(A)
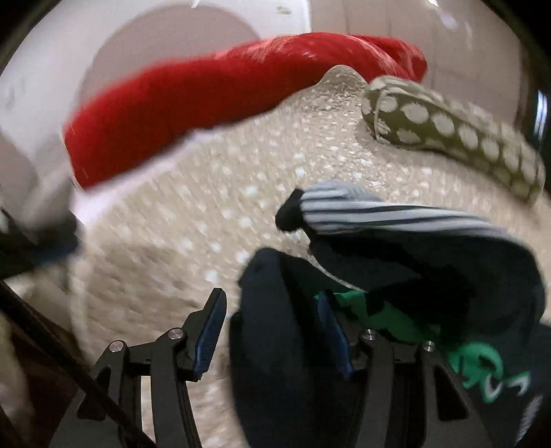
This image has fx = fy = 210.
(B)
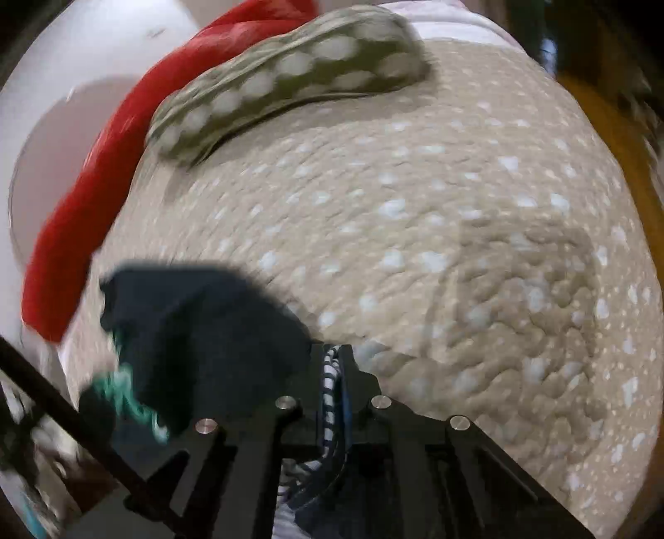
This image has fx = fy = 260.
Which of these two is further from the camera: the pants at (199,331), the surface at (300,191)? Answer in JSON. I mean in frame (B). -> {"result": "surface at (300,191)"}
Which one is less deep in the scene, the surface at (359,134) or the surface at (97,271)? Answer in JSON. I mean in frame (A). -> {"result": "surface at (97,271)"}
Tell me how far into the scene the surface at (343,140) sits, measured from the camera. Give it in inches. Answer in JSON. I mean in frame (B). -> {"result_in": 7.9}
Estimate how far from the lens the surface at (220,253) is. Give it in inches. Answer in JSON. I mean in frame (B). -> {"result_in": 8.0}
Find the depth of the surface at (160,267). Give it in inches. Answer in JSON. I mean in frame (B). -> {"result_in": 8.4}
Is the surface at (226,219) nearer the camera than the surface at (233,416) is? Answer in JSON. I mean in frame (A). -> {"result": false}
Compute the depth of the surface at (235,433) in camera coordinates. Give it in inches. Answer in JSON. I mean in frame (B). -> {"result_in": 2.5}
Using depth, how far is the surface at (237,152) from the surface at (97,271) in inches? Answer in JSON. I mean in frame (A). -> {"result_in": 9.9}
